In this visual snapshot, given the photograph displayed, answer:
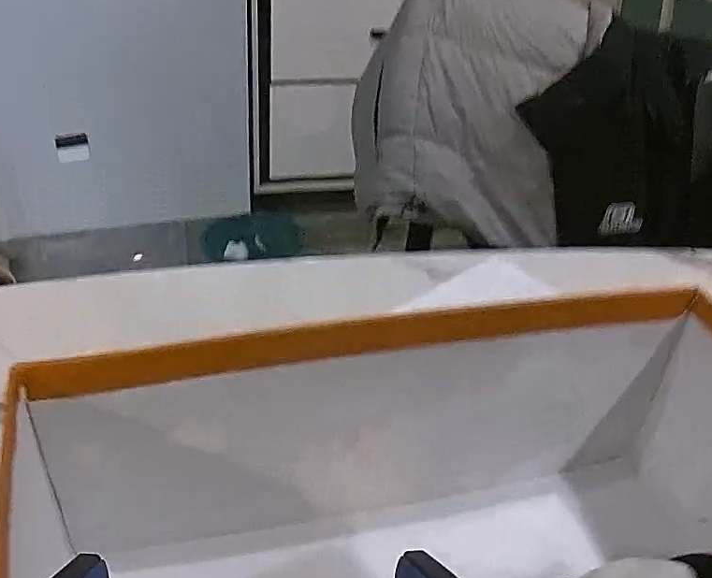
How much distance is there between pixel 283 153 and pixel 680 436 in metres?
1.70

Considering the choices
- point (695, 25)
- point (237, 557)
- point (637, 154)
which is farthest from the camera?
point (695, 25)

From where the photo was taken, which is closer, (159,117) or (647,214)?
(647,214)

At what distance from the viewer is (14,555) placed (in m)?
0.16

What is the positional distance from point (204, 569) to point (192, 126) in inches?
63.40

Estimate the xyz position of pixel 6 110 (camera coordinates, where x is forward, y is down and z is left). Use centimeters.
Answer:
(155.5, -47.6, 84.9)

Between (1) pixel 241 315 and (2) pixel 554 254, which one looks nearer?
(1) pixel 241 315

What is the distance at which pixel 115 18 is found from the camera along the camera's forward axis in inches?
59.90

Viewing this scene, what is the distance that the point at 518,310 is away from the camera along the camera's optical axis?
269 mm

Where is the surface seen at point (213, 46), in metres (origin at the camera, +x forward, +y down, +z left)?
(1.647, -0.614, 0.334)

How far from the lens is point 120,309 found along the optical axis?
437mm

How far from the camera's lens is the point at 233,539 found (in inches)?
11.34

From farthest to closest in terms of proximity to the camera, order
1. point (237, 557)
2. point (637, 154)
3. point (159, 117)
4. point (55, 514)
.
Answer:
point (159, 117), point (637, 154), point (237, 557), point (55, 514)

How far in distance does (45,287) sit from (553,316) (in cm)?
34.3

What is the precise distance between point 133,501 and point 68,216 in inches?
66.72

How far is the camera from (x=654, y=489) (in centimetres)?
33.1

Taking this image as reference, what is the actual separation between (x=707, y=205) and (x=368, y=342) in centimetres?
56.4

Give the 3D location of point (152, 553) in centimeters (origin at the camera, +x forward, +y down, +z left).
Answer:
(27.6, 11.3, 8.7)

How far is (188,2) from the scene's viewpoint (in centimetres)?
156.2

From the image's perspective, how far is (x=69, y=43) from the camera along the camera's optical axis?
1.52 m

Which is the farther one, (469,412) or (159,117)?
(159,117)

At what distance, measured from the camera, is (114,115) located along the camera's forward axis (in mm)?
1663

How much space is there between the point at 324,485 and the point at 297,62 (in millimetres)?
1638
